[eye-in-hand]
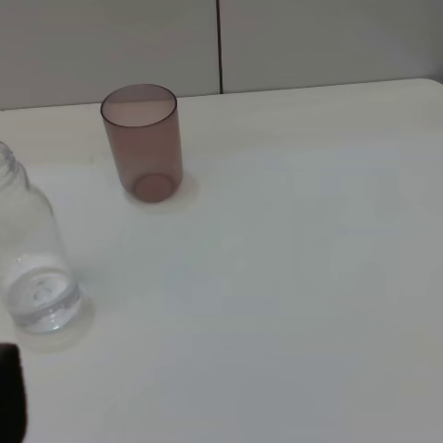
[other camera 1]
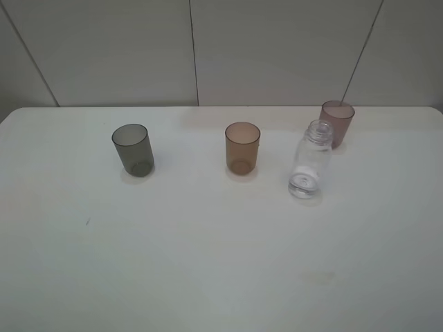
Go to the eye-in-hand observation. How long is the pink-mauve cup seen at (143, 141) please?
4.4 inches
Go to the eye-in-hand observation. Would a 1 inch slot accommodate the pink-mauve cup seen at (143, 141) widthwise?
nope
